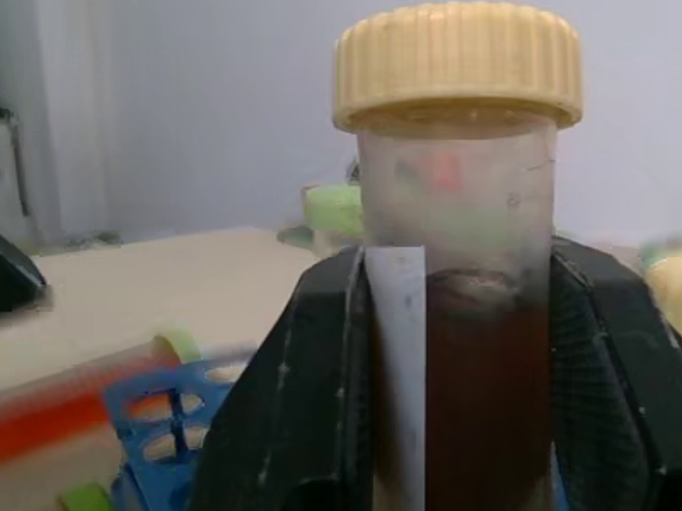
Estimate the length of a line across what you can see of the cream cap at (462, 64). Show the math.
True span: about 2.9 cm
Edges: (337, 67), (581, 63)
Span in the image = sqrt((581 - 337)^2 + (67 - 63)^2) = 244 px
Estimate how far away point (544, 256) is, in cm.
8.4
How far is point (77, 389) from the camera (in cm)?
30.7
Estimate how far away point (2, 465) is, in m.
0.28
